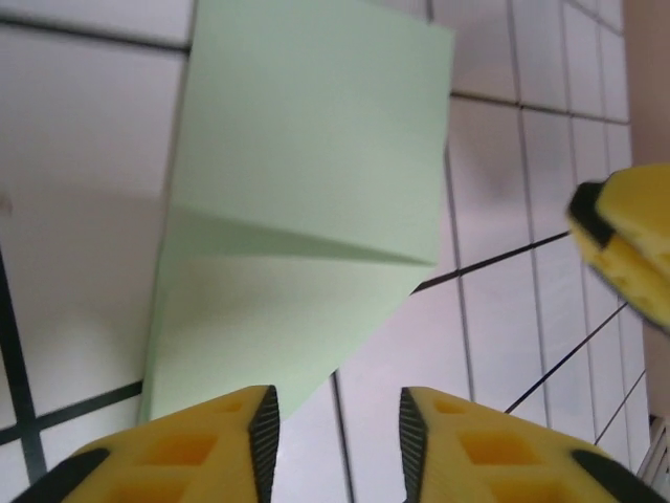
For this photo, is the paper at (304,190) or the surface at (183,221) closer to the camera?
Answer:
That's the surface at (183,221).
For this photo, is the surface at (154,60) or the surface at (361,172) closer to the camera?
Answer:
That's the surface at (154,60).
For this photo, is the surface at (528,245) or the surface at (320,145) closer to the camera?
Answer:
That's the surface at (320,145).
